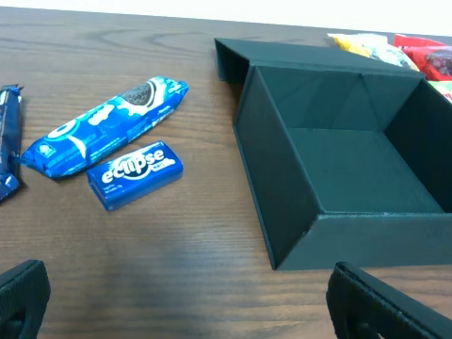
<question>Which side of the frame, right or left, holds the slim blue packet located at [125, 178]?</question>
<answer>left</answer>
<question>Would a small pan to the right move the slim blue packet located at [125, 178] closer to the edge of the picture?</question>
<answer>yes</answer>
